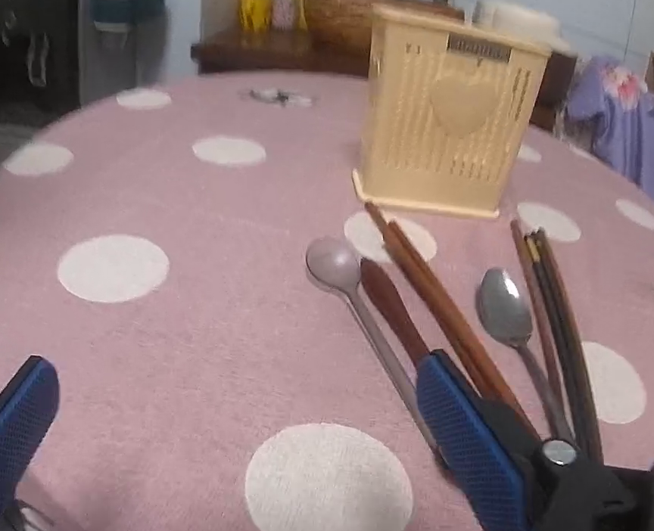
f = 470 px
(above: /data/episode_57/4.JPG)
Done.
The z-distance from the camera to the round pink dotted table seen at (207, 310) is 249 millimetres.
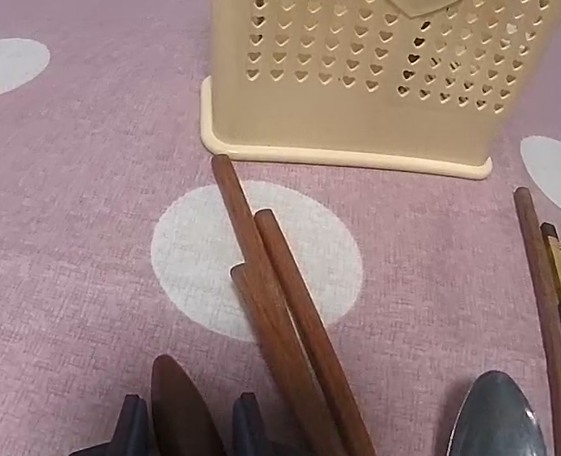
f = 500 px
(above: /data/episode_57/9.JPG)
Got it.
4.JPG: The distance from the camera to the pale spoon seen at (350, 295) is 280 millimetres.
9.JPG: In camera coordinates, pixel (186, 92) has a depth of 225 millimetres.
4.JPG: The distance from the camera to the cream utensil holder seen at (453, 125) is 342 millimetres.
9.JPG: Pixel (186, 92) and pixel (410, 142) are 104 millimetres apart.
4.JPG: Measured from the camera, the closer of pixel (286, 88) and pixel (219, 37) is pixel (286, 88).
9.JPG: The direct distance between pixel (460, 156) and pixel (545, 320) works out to 80 millimetres.
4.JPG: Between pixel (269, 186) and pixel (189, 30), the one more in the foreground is pixel (269, 186).
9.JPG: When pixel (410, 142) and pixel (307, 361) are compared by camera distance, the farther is pixel (410, 142).
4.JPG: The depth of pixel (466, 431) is 89 millimetres.
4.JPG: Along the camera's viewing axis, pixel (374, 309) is 276 millimetres out.
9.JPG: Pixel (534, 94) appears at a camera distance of 296 millimetres.
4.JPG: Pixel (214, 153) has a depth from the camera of 421 millimetres.
